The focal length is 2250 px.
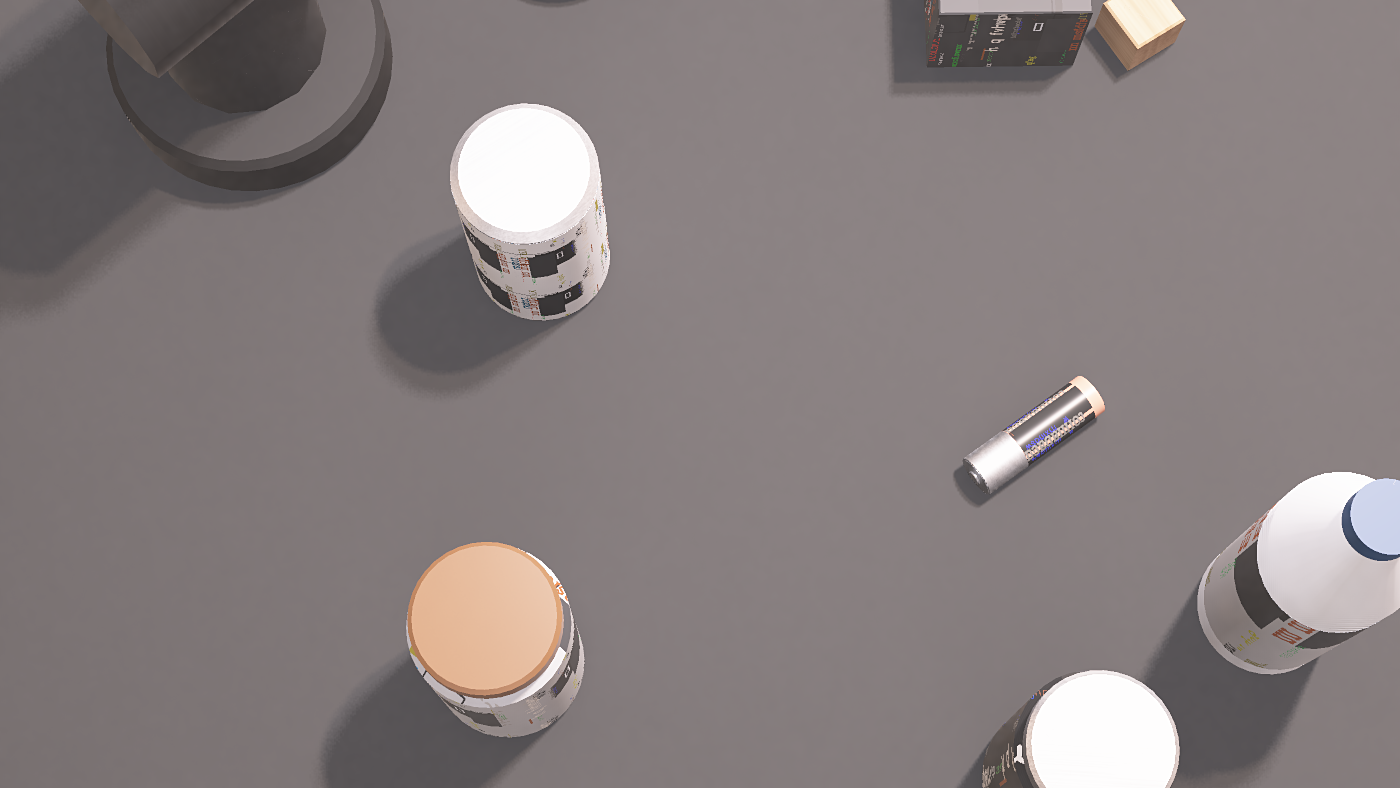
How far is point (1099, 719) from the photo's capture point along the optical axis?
91.2 cm

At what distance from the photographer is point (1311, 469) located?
3.541 feet

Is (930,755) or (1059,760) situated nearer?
(1059,760)

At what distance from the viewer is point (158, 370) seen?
109.4cm

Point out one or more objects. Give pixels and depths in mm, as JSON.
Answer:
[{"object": "bottle", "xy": [1305, 574], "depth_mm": 910}, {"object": "battery", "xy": [1034, 434], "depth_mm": 1063}]

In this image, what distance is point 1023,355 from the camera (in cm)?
109.5

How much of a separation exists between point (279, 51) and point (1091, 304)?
1.336 feet

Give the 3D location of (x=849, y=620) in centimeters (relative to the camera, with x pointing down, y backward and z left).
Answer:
(10.7, -106.1, -7.0)

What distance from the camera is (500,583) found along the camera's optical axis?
93.3cm

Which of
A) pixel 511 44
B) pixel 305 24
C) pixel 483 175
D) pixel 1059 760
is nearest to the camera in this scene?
pixel 1059 760

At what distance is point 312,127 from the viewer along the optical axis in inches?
42.90

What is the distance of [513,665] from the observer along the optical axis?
924 mm

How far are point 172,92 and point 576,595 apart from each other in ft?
1.030

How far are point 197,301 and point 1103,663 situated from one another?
47.0cm

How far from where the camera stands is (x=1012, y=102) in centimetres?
113.0

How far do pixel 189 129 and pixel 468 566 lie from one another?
29.4cm

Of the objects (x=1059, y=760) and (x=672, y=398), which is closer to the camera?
(x=1059, y=760)

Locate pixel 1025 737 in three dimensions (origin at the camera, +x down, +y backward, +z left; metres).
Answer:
(0.140, -0.915, -0.132)
